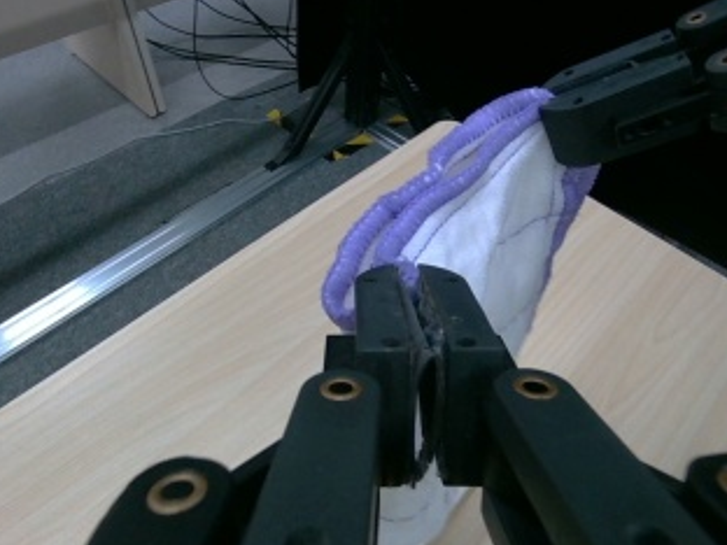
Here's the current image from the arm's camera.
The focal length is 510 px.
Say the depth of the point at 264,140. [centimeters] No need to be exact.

161 centimeters

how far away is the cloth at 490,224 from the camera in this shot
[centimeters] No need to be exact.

13 centimeters

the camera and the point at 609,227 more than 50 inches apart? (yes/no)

no

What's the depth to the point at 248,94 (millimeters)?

1751 millimeters

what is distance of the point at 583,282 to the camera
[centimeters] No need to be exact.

50 centimeters

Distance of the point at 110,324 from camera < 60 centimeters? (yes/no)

no

